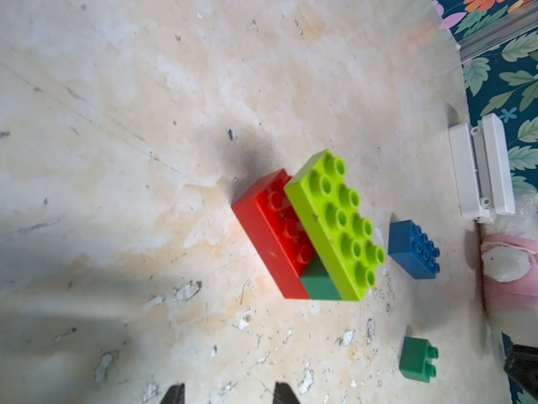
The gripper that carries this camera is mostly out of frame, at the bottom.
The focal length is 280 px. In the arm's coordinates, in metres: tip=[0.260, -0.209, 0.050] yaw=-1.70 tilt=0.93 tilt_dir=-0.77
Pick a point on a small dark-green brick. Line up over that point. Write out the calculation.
Small dark-green brick: at (417, 364)
Where the gripper would land: (179, 376)
Gap right in the image ≈ 0.224 m
Gap up in the image ≈ -0.017 m, ignoring height (the point only appears above the landing spot because of the viewpoint)
Image right, in the arm's axes = (cos(yaw), sin(yaw)) = (cos(-1.70), sin(-1.70)) = (-0.129, -0.992)
Image up, in the arm's axes = (-sin(yaw), cos(yaw)) = (0.992, -0.129)
Move = gap right · image right + gap up · image up = 0.224 · (-0.129, -0.992) + (-0.017) · (0.992, -0.129) = (-0.046, -0.220) m
Goal = tip + move = (0.260, -0.209) + (-0.046, -0.220) = (0.214, -0.429) m
Length of the move = √((-0.046)² + (-0.220)²) = 0.225 m
Lined up already (within 0.02 m)? 0.225 ≥ 0.02, so no
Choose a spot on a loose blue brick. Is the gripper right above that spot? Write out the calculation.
Loose blue brick: at (413, 249)
Where the gripper would land: (179, 376)
Gap right in the image ≈ 0.220 m
Gap up in the image ≈ 0.076 m
Image right, in the arm's axes = (cos(yaw), sin(yaw)) = (cos(-1.70), sin(-1.70)) = (-0.129, -0.992)
Image up, in the arm's axes = (-sin(yaw), cos(yaw)) = (0.992, -0.129)
Move = gap right · image right + gap up · image up = 0.220 · (-0.129, -0.992) + 0.076 · (0.992, -0.129) = (0.047, -0.228) m
Goal = tip + move = (0.260, -0.209) + (0.047, -0.228) = (0.307, -0.437) m
Length of the move = √(0.047² + (-0.228)²) = 0.233 m
Lined up (within 0.02 m)? 0.233 ≥ 0.02, so no
